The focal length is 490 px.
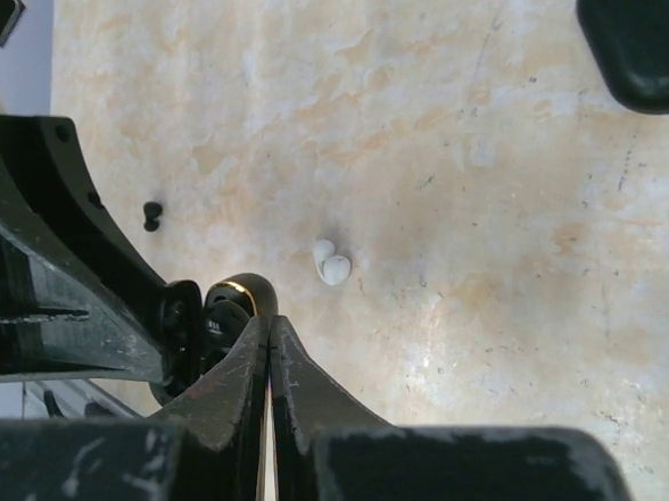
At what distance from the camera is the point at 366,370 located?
288mm

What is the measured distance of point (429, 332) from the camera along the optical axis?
0.865 ft

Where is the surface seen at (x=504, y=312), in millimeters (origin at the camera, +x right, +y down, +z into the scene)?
(79, 29, 239)

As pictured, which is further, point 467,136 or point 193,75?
point 193,75

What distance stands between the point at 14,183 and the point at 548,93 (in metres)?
0.224

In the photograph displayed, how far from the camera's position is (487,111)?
0.243 m

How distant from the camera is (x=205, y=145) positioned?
378 mm

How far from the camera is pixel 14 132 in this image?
7.50 inches

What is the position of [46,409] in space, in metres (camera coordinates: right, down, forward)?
(-0.372, 0.206, 0.594)

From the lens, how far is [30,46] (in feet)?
1.903

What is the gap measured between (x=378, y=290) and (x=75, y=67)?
458 mm

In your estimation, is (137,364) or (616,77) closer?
(137,364)

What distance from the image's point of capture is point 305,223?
0.316 meters

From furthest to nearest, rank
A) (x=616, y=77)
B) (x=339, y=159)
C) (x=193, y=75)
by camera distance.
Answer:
(x=193, y=75) > (x=339, y=159) > (x=616, y=77)

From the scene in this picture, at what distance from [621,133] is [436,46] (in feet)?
0.323

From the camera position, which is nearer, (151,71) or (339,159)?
(339,159)

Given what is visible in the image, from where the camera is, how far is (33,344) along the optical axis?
0.178 metres

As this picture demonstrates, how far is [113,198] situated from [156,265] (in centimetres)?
10.3

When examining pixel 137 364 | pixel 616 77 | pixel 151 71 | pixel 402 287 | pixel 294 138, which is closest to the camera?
pixel 137 364

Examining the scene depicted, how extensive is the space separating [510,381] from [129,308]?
174 mm

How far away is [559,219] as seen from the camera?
0.224m

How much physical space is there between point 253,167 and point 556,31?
0.199m

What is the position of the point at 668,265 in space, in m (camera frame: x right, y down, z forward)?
(0.127, 0.006, 0.201)
